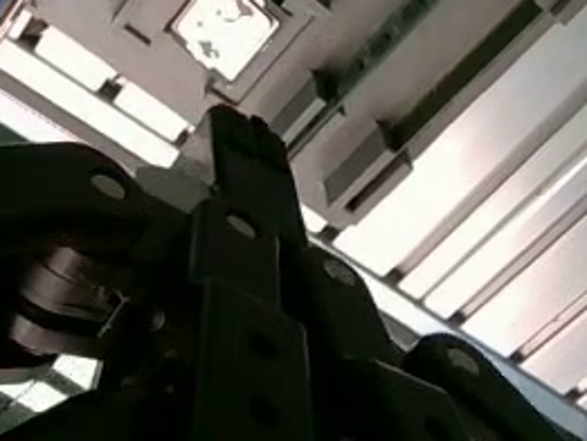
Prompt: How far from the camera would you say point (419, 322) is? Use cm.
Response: approx. 44.8 centimeters

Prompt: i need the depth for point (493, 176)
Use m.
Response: approx. 0.407 meters

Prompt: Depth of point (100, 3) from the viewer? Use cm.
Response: approx. 34.5 centimeters

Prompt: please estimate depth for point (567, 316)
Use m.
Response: approx. 0.450 meters

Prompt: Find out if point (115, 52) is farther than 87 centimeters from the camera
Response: no

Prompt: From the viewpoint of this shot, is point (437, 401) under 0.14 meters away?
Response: yes

